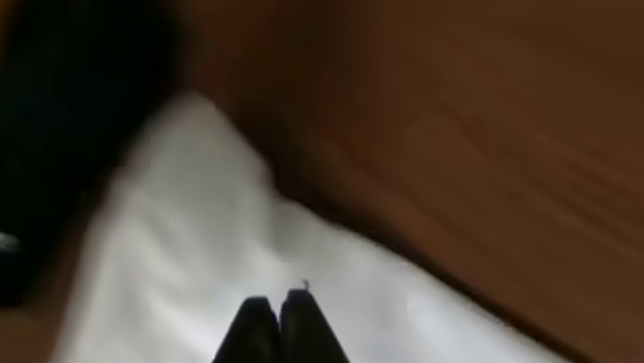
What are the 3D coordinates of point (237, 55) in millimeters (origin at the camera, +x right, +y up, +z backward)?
(-43, 64, -325)

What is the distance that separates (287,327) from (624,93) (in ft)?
0.50

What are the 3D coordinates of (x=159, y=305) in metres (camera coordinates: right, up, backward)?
(-0.072, -0.054, -0.290)

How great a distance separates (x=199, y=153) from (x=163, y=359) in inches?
3.55

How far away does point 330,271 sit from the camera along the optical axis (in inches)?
9.20

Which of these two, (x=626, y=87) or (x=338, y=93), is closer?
(x=626, y=87)

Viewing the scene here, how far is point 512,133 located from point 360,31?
0.291ft

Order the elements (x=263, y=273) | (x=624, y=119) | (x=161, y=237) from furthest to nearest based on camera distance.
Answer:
(x=161, y=237), (x=263, y=273), (x=624, y=119)

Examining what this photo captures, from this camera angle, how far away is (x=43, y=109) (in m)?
0.37

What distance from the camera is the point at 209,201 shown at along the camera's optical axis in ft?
0.93

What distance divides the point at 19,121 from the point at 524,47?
11.74 inches

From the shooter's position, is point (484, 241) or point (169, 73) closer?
point (484, 241)

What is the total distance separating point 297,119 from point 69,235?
164 mm

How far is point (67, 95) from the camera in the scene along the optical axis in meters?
0.35

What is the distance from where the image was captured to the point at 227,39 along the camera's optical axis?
335 millimetres

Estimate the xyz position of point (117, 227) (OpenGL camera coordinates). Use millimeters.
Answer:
(-102, -23, -321)

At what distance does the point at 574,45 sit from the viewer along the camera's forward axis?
210mm

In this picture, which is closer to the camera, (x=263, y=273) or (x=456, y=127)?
(x=456, y=127)

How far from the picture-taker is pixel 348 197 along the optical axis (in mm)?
248

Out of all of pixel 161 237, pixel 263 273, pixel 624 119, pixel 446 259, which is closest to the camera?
pixel 624 119

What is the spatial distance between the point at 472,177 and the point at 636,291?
0.06 m

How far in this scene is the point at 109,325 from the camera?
1.018 feet

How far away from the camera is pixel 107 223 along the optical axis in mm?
337
